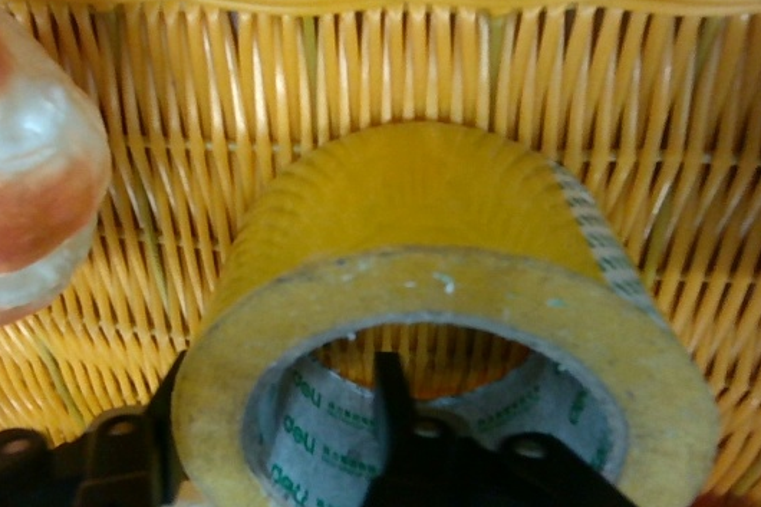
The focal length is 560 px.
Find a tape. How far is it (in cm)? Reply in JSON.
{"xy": [408, 229], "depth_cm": 9.7}
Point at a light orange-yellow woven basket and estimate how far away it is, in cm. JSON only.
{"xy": [573, 12], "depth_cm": 11.7}
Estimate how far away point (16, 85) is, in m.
0.097
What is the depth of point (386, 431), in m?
0.123
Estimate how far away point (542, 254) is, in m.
0.092
